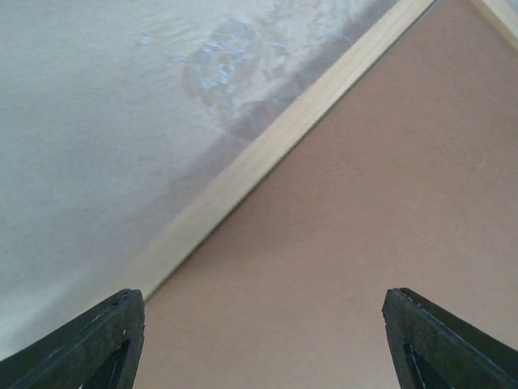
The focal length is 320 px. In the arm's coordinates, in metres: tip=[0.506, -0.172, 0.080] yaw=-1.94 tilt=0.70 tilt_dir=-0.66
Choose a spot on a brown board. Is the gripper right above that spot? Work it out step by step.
Brown board: pixel (396, 194)
Going straight down, the gripper lands at: (235, 292)
Offset right in the picture ≈ 0.094 m
Offset up in the picture ≈ 0.053 m
Picture right, in the arm's axes = (cos(yaw), sin(yaw)) = (cos(-1.94), sin(-1.94)) = (-0.361, -0.933)
Picture up, in the arm's axes = (-sin(yaw), cos(yaw)) = (0.933, -0.361)
Move = offset right · picture right + offset up · picture up = 0.094 · (-0.361, -0.933) + 0.053 · (0.933, -0.361) = (0.016, -0.107) m
Goal = tip + move = (0.506, -0.172) + (0.016, -0.107) = (0.522, -0.279) m
Length of the move = √(0.016² + (-0.107)²) = 0.108 m
Lined up (within 0.02 m)? 0.108 ≥ 0.02, so no
